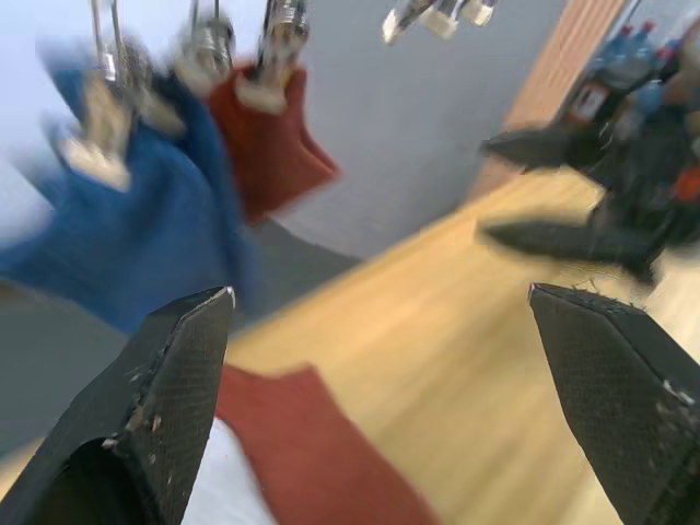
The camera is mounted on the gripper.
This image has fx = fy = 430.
### Is the spot at (620,328) nearer the camera than the spot at (513,490), or is it the reverse?
the spot at (620,328)

### Estimate, in the real 3D scene, the distance from the spot at (620,328) to the spot at (479,434). (Unit: mm)
254 mm

### What is the depth value of the spot at (605,389) in mm?
74 mm

### Which is nearest the camera out of the spot at (479,434) and the spot at (634,398)?
the spot at (634,398)

### How far is the spot at (513,490) located from the spot at (605,389) in mm?
245 mm

